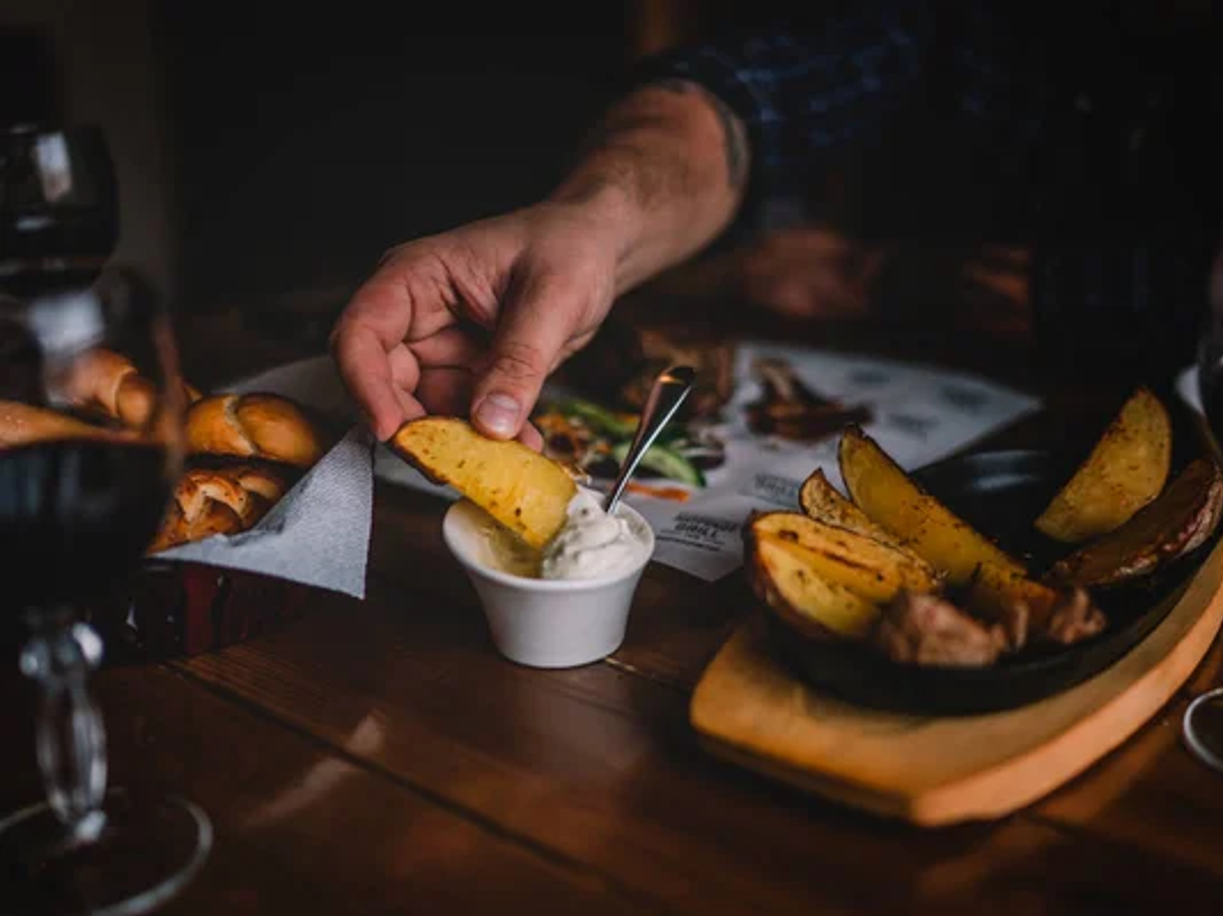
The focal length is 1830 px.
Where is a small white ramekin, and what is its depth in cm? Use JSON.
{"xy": [547, 602], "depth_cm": 68.4}
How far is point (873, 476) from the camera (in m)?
0.745
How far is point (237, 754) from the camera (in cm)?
64.8
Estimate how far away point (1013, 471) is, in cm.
79.8
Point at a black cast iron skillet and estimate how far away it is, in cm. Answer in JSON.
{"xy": [1031, 669], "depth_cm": 61.9}
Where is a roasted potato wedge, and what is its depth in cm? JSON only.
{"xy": [845, 556], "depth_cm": 66.5}
